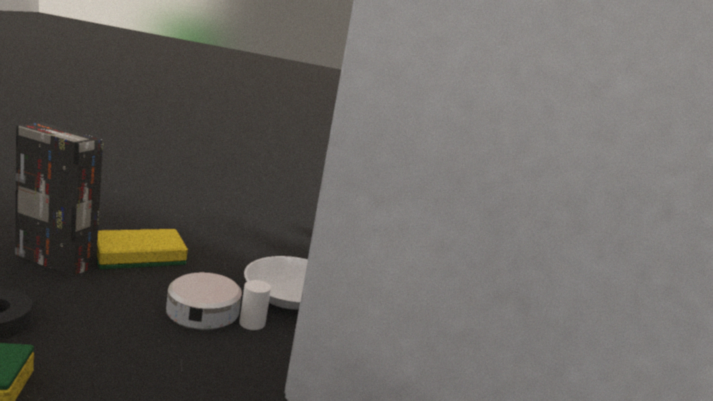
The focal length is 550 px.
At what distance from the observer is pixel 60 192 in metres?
0.67

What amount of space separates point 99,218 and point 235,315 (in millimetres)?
359

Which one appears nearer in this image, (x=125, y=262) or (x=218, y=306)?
(x=218, y=306)

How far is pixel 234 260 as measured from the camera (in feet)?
2.71

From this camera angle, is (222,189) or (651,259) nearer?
(651,259)

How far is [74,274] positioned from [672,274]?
66.1 centimetres

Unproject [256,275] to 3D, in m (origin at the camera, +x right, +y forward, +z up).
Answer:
(-0.136, 0.758, -0.103)

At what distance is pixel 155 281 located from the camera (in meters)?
0.72

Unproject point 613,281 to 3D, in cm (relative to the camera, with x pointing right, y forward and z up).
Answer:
(14.2, 30.7, -4.5)

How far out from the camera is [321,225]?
19.41 inches

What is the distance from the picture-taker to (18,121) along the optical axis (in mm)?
1323

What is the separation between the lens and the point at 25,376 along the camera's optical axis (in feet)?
1.64

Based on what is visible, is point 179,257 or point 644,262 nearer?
point 644,262

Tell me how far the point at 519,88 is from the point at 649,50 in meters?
0.08

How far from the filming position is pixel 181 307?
62.6cm

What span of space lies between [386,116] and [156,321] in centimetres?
38.7

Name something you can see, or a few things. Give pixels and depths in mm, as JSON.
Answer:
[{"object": "cylinder", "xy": [255, 305], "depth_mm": 647}, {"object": "box", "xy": [57, 196], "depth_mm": 673}, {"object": "sponge", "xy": [140, 248], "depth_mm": 747}, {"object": "can", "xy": [204, 301], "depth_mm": 630}]

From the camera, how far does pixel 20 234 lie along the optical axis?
0.70 m
